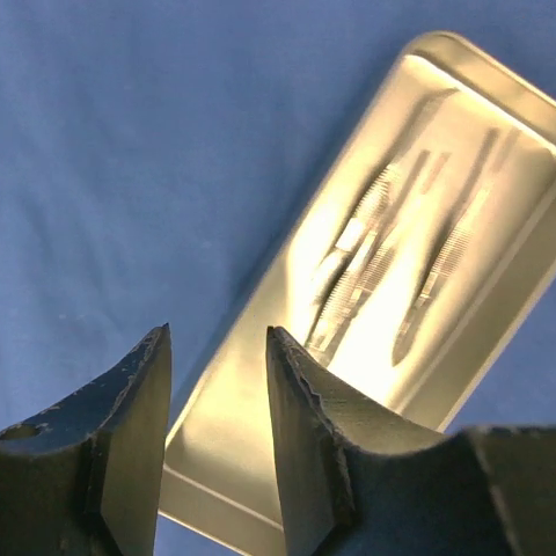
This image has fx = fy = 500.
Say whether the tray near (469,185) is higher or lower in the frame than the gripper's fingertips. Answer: Higher.
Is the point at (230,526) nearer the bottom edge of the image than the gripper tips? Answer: Yes.
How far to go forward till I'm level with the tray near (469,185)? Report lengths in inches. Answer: About 2.7 in.
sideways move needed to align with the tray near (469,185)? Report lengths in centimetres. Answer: Right 9.7 cm.
